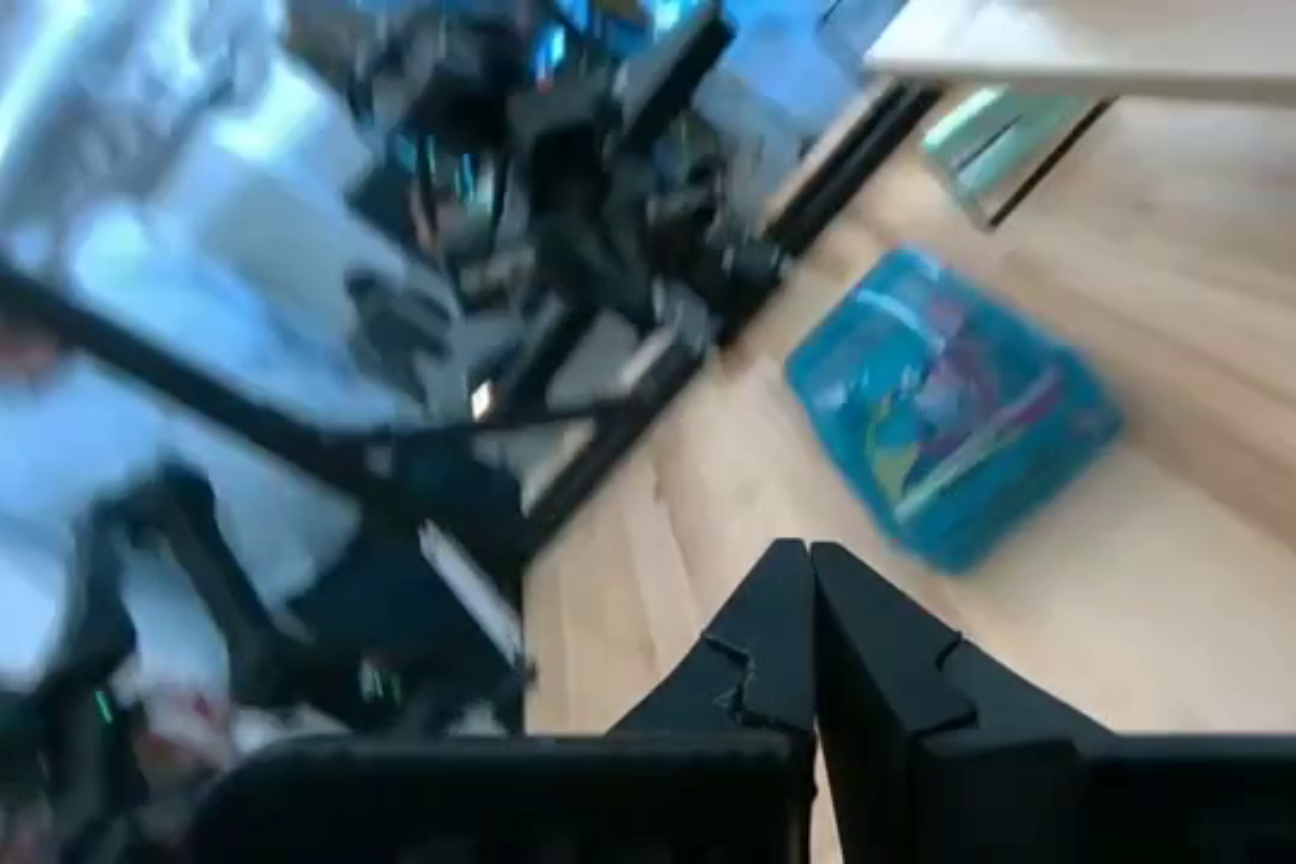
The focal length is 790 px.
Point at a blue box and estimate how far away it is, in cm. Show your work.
Pixel: (963, 411)
Edges: (858, 489), (1026, 321)
Size in pixels = √((1026 − 858)² + (489 − 321)²) = 238 px
Physical size ≈ 11.9 cm
Depth = focal length × physical size / size in pixels = 790 × 11.9 / 238 = 39.5 cm
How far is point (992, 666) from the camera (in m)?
0.071
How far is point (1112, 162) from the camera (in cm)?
47.9
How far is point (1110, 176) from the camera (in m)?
0.474
